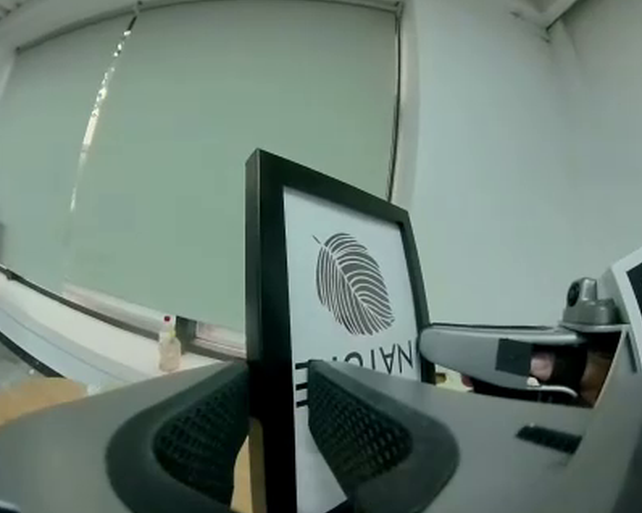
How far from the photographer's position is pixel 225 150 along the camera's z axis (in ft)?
4.130

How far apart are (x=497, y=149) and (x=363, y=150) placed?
75.5 cm

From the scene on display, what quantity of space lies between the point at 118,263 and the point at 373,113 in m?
1.847

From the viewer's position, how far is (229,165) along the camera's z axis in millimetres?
1265

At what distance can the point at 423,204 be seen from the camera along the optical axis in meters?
1.147

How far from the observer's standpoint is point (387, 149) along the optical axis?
1317mm

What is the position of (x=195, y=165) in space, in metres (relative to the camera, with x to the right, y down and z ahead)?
(-0.724, -0.540, 1.251)

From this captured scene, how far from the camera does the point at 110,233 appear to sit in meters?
1.233

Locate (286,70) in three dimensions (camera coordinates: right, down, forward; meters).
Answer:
(-0.179, -1.150, 1.260)

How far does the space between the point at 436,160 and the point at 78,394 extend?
1954 millimetres

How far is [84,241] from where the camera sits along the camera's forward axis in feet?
4.013

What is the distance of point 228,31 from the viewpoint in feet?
3.999

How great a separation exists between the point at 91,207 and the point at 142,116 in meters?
0.732

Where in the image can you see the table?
(18, 402)

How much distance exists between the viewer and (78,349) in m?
1.006
